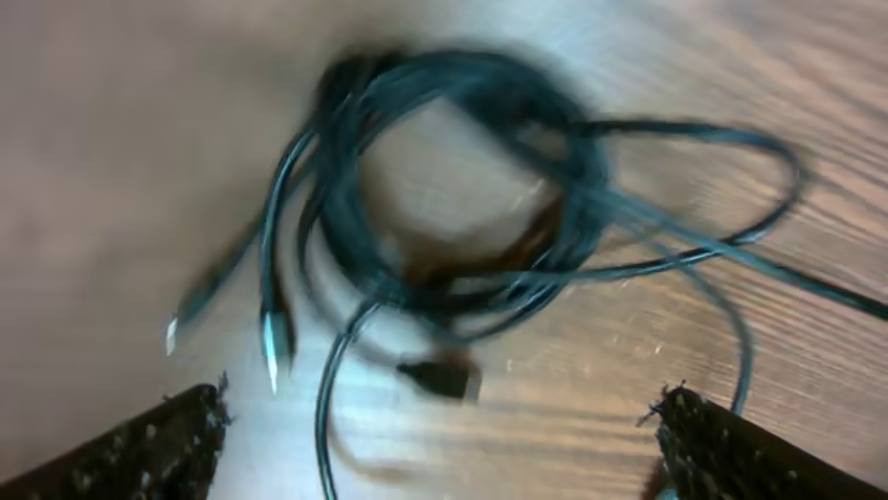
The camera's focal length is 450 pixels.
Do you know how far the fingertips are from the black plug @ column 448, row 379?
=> about 4.3 in
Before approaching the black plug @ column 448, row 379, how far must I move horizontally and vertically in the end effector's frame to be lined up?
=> right 0.1 in and down 2.7 in
